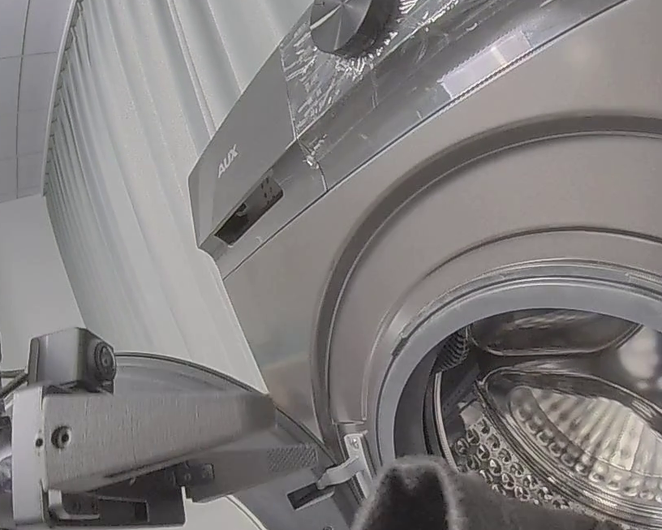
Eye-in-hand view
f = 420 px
The spot at pixel <95, 105> is how far from the camera?
Options: 89.3 inches | 226.4 inches | 56.0 inches | 142.2 inches
89.3 inches
In this picture, how far from the camera is the spot at pixel <586, 422>?
Options: 57.2 inches | 32.3 inches | 101.3 inches | 18.2 inches
18.2 inches
Quick one: depth of the spot at pixel <212, 525>?
Options: 50.8 inches | 12.6 inches | 25.3 inches
12.6 inches
Determine whether the spot at pixel <324, 166> or the spot at pixel <475, 199> is closer to the camera.
Options: the spot at pixel <475, 199> | the spot at pixel <324, 166>
the spot at pixel <475, 199>
